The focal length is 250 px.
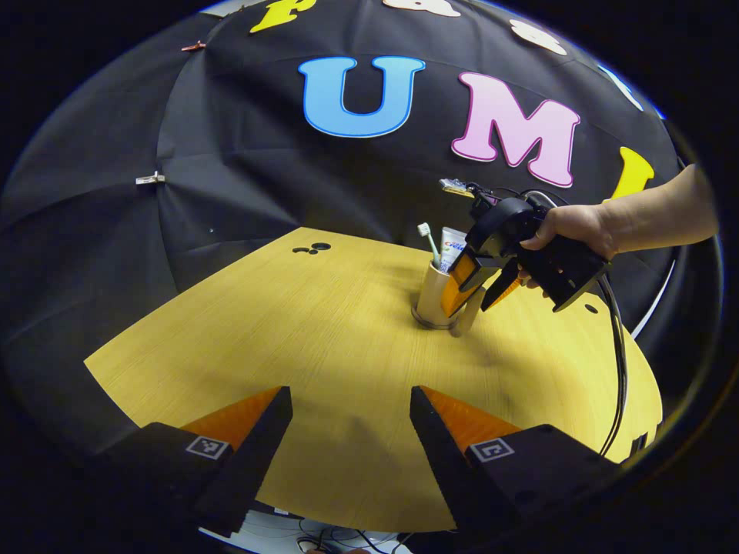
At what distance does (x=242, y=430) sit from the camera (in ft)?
0.279

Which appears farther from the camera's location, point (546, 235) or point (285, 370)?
point (285, 370)

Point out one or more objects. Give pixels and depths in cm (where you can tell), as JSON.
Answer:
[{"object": "round coaster", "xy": [430, 322], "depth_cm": 39.6}, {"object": "white toothpaste tube", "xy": [453, 248], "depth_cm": 35.4}, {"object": "wooden table", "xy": [324, 338], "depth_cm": 33.7}, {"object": "black cable", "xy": [620, 369]}]

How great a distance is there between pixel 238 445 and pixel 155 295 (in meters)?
0.780

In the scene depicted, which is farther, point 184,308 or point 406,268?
point 406,268

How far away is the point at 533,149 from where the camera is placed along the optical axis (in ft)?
1.484

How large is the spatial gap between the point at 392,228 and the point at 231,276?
0.472 m

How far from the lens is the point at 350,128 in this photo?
0.512 metres

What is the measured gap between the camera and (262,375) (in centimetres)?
25.5

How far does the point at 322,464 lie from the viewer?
0.163 metres

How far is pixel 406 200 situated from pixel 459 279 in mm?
416

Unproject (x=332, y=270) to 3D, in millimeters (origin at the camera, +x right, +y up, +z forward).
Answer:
(-82, 17, 538)

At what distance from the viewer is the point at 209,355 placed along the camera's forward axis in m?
0.261

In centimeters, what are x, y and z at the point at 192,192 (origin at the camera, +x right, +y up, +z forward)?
(-51.8, 29.2, 55.5)

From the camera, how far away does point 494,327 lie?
0.409m

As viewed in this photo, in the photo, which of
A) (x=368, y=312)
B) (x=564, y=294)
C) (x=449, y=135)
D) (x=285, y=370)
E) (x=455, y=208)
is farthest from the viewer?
(x=455, y=208)

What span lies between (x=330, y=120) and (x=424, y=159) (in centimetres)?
26.5

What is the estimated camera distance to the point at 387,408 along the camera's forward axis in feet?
0.790
